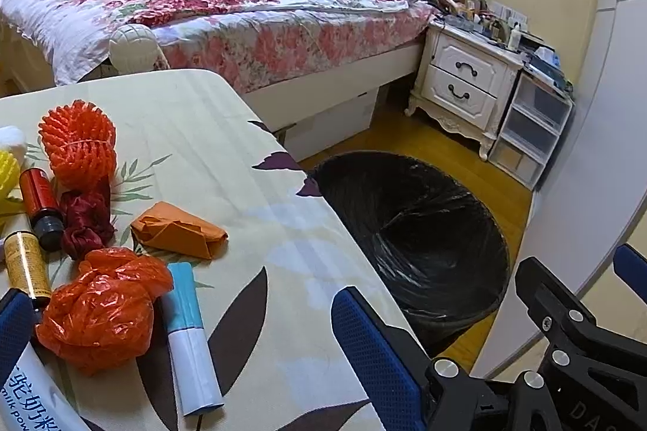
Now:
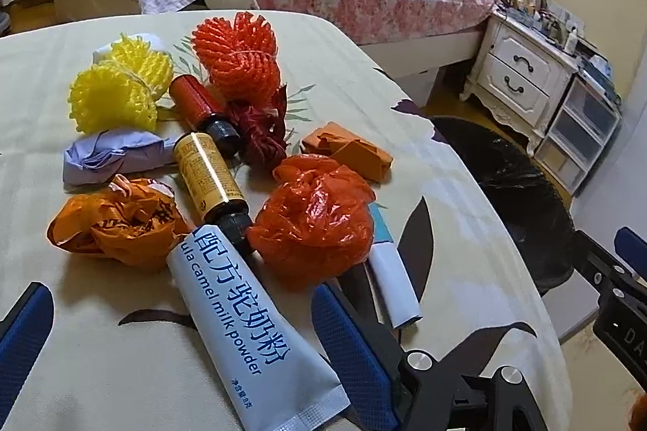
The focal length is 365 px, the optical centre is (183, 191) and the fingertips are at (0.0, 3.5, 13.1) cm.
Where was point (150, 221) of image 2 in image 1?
out of view
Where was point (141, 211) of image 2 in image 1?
out of view
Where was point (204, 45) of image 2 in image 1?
[46, 137]
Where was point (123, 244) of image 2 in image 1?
out of view
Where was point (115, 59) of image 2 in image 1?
out of view
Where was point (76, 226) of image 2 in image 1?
out of view
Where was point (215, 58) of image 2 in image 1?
[51, 151]
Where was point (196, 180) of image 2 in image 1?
[13, 278]
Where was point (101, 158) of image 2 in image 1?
out of view
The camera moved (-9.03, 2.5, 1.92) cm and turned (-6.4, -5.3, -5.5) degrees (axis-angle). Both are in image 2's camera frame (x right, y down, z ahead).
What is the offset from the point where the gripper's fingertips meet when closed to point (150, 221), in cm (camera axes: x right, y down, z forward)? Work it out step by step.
Same point in image 1: out of view, so can't triangulate
Depth by eye ≈ 15.0 cm
Right of the camera = (x - centre x) · depth / focal length = (150 - 183) · 15.0 / 365 = -1.4 cm
Down from the camera = (y - centre y) · depth / focal length = (221 - 191) · 15.0 / 365 = 1.2 cm
Offset = (right, down, depth) - fingertips = (-1.4, 1.2, 15.0) - (0.0, 3.5, 13.1) = (-1.4, -2.3, 1.9) cm
Is that point where the fingertips would close? no
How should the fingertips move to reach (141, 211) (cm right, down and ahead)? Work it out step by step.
Same point in image 1: out of view, so can't triangulate
Depth by eye ≈ 15.3 cm
Right of the camera = (x - centre x) · depth / focal length = (141 - 183) · 15.3 / 365 = -1.8 cm
Down from the camera = (y - centre y) · depth / focal length = (211 - 191) · 15.3 / 365 = 0.8 cm
Offset = (right, down, depth) - fingertips = (-1.8, 0.8, 15.3) - (0.0, 3.5, 13.1) = (-1.8, -2.7, 2.2) cm
Is that point where the fingertips would close? no
